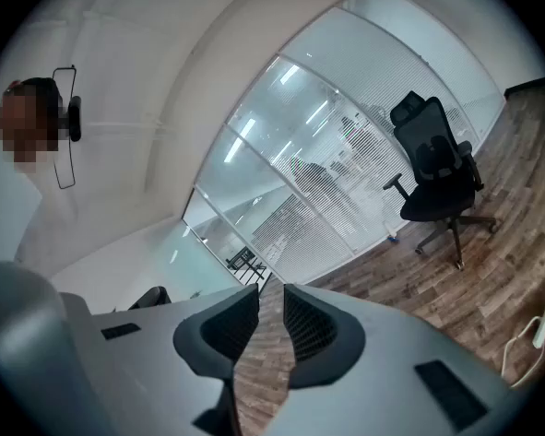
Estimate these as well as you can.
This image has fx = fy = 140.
<question>Who's farther from the camera here, the spot at pixel (160, 275) or the spot at pixel (383, 190)?</question>
<answer>The spot at pixel (160, 275) is more distant.</answer>
<question>what is distance of the spot at pixel (356, 174) to the camera</question>
<answer>Around 4.0 ft.</answer>
<question>Which is at a greater distance from the camera, the spot at pixel (218, 131) or the spot at pixel (372, 261)?</question>
<answer>The spot at pixel (218, 131).</answer>
<question>Give me the depth of the spot at pixel (170, 130).</question>
<answer>The depth is 5.3 ft.</answer>
